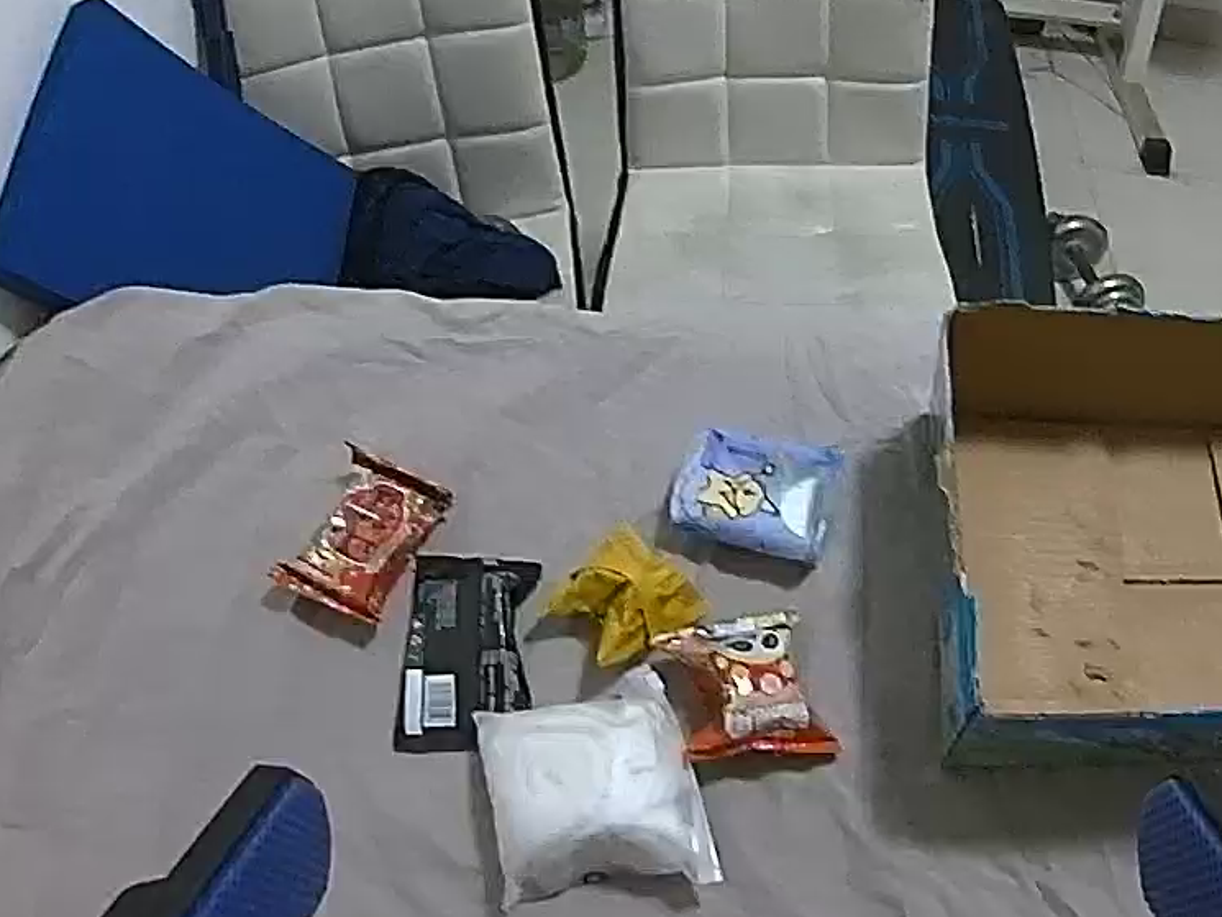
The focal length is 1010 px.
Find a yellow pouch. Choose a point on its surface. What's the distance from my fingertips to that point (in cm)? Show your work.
Where the fingertips would meet: pixel (728, 741), depth ≈ 13.1 cm
Yellow pouch: pixel (627, 597), depth ≈ 56.7 cm
Forward = object depth − fingertip depth = 56.7 − 13.1 = 43.6 cm
Right of the fingertips ≈ -5.8 cm
Down from the fingertips ≈ 3.3 cm
Distance = √(forward² + right² + down²) = √(43.6² + (-5.8)² + 3.3²) = 44.1 cm
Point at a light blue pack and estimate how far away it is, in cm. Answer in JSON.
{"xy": [758, 494], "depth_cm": 61.3}
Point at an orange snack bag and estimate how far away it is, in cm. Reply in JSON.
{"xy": [755, 688], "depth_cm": 53.3}
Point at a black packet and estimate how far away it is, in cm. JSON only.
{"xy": [463, 650], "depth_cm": 58.0}
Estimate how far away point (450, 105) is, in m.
1.128
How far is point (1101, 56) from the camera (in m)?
2.219
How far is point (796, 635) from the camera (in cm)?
59.1
